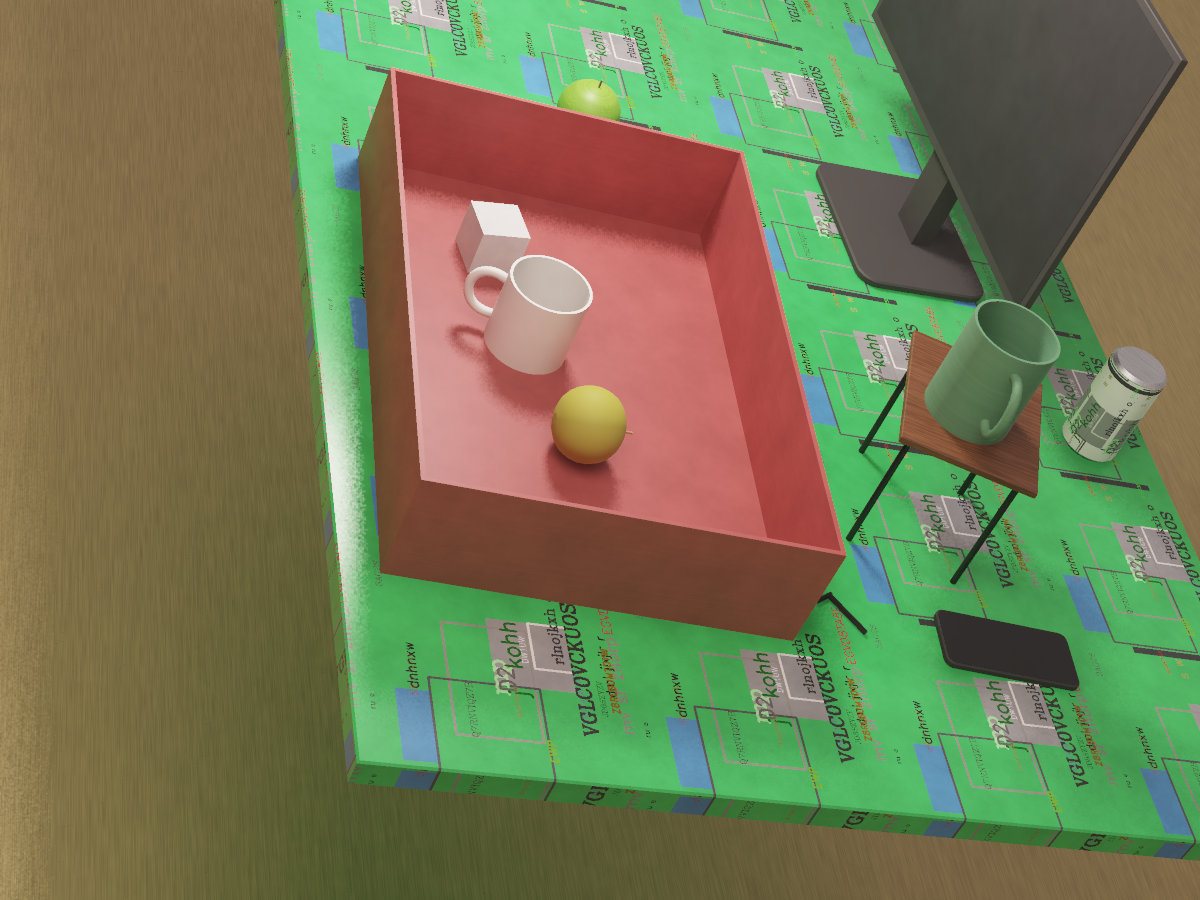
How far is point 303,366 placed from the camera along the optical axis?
318.7 centimetres

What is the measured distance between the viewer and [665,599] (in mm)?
2018

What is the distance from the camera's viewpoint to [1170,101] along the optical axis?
4.776m

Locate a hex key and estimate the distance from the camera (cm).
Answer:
(843, 611), 213.0 cm

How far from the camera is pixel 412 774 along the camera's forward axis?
1.818m

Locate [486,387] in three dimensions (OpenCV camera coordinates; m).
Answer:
(-0.111, -0.061, 2.177)

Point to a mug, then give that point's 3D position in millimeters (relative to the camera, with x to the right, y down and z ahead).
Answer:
(533, 312), at (-65, -134, 2165)

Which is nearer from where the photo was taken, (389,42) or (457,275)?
(457,275)

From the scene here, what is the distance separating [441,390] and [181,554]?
820 millimetres

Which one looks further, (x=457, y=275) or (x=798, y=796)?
(x=457, y=275)

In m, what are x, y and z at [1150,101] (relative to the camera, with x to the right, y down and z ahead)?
(0.544, -0.344, 2.203)

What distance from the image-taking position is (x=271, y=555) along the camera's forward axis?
2905 millimetres

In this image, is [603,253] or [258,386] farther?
[258,386]

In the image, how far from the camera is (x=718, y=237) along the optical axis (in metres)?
2.439

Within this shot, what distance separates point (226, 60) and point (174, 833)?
154.8 centimetres

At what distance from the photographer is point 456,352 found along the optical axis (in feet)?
7.212

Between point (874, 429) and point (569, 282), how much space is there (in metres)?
0.353

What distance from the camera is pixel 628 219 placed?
246.7 centimetres

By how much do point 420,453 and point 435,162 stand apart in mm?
578
